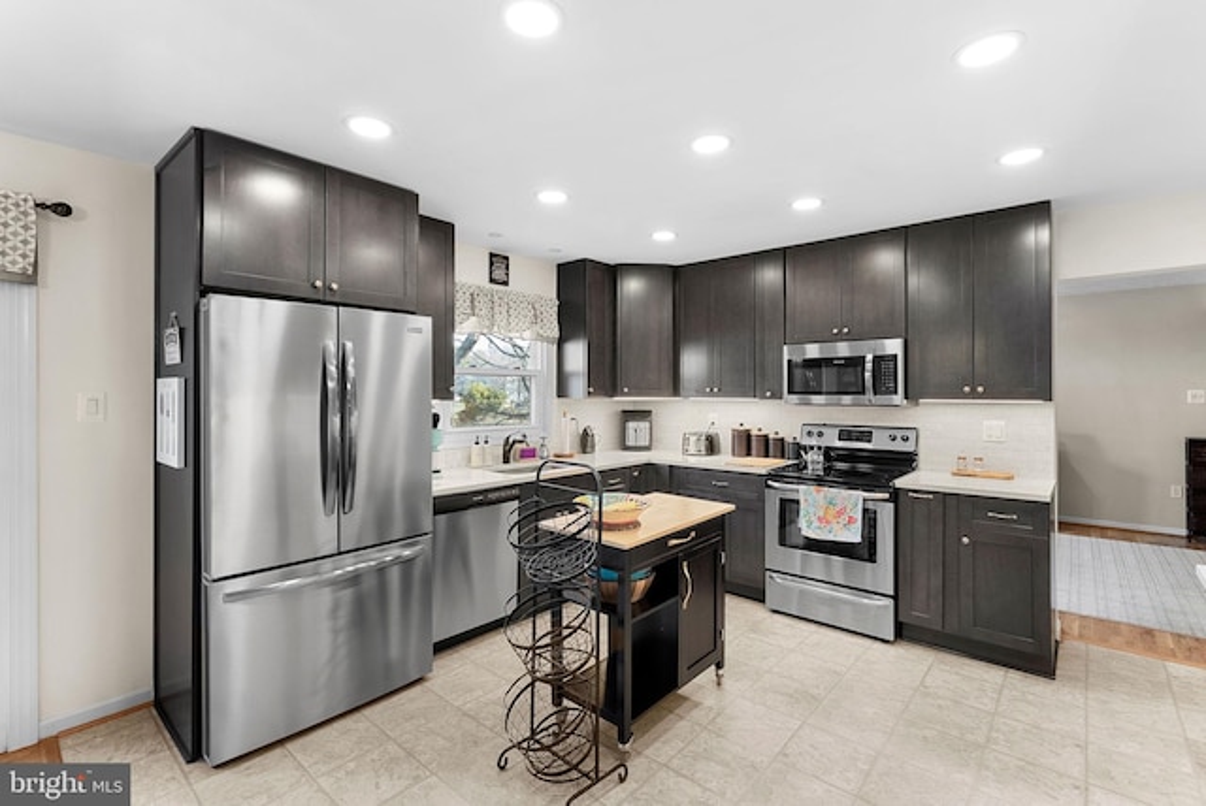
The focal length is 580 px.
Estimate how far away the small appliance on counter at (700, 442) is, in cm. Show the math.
Opposite edges: (681, 443), (719, 443)
Physical span ≈ 31.6 cm
Span in pixels = 719 - 681 = 38 px
Distance = focal length · physical span / span in pixels = 580 · 31.6 / 38 = 482.3 cm
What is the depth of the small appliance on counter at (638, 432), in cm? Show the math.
Opposite edges: (637, 409), (637, 450)
Physical span ≈ 36.1 cm
Span in pixels = 450 - 409 = 41 px
Distance = focal length · physical span / span in pixels = 580 · 36.1 / 41 = 510.7 cm
